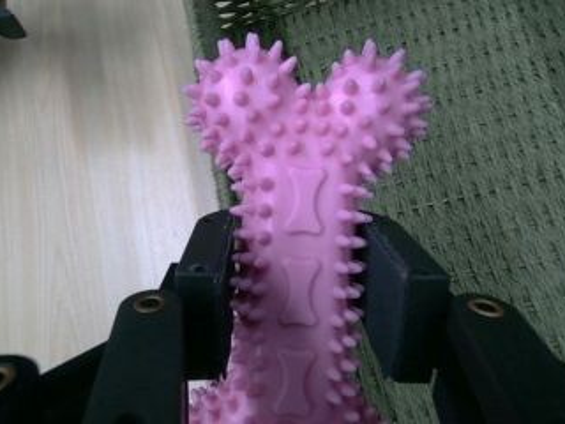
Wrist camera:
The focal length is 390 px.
depth at point x=27, y=149 = 0.333 m.
distance camera to point x=392, y=177 = 0.277 m.
point x=4, y=168/point x=458, y=126 farther from lens = Point x=4, y=168.
point x=401, y=400 range from camera = 0.239 m.
camera depth of point x=256, y=267 = 0.075 m.
point x=551, y=264 camera range = 0.249 m.
point x=401, y=400 → point x=4, y=168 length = 0.373 m.
